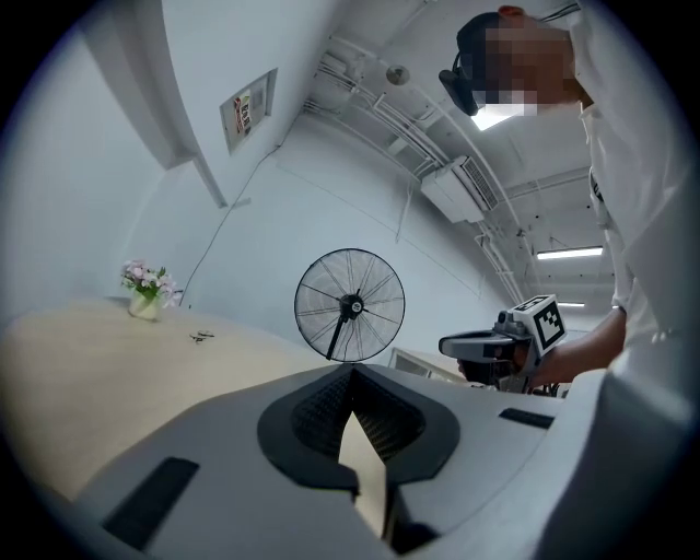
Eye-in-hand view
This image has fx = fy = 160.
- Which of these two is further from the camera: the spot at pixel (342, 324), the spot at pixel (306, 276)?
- the spot at pixel (342, 324)
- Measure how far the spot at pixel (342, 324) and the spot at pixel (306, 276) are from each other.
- 0.436 m
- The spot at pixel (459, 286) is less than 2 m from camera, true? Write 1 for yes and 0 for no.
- 0
